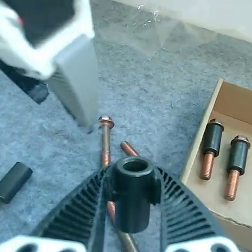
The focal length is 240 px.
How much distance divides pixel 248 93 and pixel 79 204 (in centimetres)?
24.0

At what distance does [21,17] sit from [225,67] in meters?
0.337

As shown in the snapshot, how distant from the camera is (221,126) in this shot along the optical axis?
26.3cm

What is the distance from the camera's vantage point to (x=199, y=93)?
32.5 centimetres

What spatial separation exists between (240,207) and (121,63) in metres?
0.249

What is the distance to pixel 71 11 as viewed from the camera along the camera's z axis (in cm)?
10.8

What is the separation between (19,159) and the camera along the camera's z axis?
0.250 meters

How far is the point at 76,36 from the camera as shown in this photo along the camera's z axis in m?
0.113

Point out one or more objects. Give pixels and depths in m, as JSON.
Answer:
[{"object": "black sleeve", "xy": [133, 205], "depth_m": 0.113}]

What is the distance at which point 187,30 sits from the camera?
424 millimetres

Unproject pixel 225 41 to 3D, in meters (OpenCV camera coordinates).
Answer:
(0.177, -0.151, 0.410)

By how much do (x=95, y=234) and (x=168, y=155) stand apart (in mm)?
189

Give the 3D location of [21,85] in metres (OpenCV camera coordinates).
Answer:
(-0.070, -0.027, 0.167)

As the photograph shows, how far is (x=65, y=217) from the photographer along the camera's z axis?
0.086 m

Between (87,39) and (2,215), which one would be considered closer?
(87,39)

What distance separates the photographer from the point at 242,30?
1.336ft

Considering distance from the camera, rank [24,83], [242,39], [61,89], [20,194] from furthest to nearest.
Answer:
[242,39] > [20,194] > [24,83] > [61,89]

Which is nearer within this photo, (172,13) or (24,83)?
(24,83)
